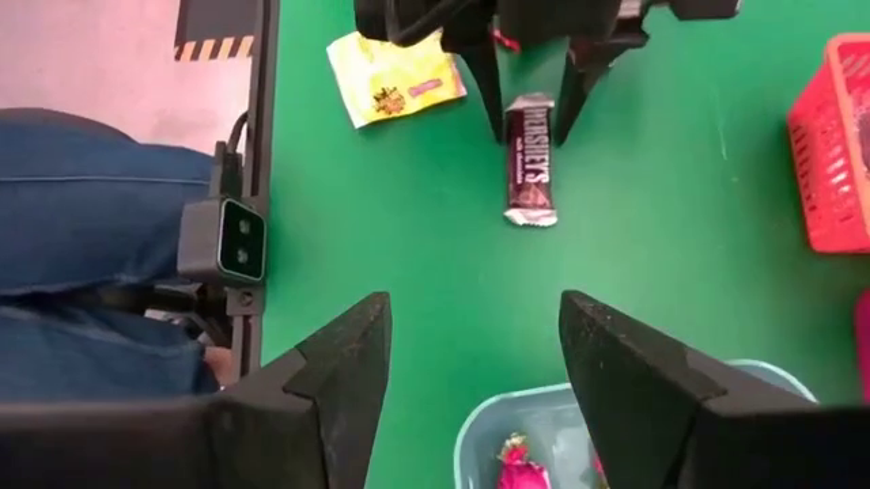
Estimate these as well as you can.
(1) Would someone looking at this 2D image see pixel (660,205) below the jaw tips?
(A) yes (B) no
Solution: (B) no
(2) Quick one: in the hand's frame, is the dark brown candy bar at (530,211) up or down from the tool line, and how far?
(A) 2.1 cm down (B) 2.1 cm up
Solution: (A) 2.1 cm down
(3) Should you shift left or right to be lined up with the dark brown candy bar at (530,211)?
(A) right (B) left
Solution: (A) right
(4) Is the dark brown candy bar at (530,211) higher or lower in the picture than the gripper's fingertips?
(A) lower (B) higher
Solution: (B) higher
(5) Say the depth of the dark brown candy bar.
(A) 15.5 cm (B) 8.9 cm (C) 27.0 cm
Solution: (C) 27.0 cm
